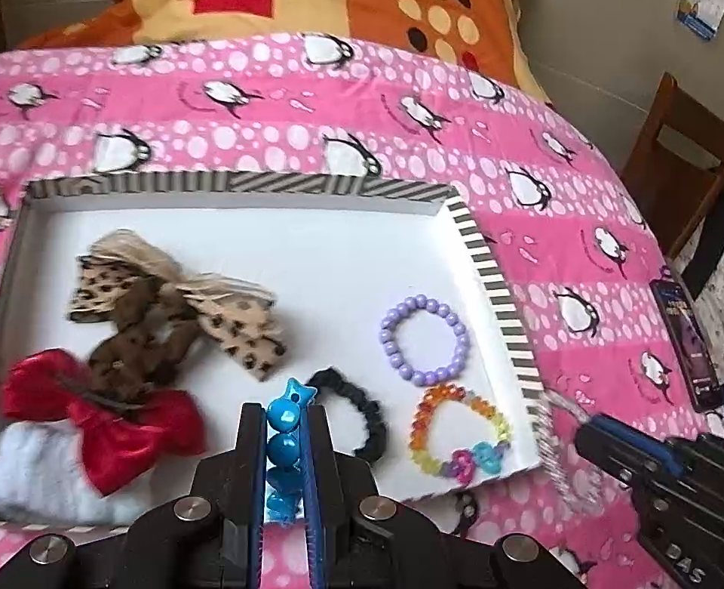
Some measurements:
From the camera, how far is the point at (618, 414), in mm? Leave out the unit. 351
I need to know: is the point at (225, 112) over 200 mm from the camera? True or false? True
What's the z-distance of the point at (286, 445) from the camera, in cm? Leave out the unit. 11.5
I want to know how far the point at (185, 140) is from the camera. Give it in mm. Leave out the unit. 346
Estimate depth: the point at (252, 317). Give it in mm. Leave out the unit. 249
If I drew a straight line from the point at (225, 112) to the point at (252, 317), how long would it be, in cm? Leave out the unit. 21.6
